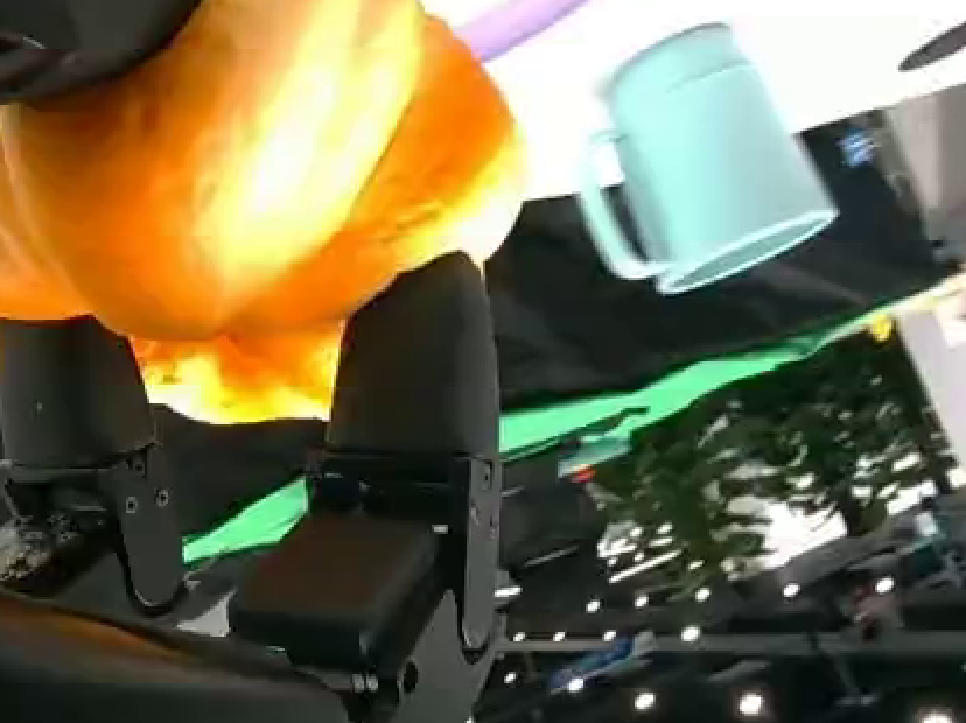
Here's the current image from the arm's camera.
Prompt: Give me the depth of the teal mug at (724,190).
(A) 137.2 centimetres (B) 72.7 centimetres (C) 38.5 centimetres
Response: C

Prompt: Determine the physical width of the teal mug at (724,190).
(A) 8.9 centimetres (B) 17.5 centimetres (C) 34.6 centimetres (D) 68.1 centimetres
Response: A

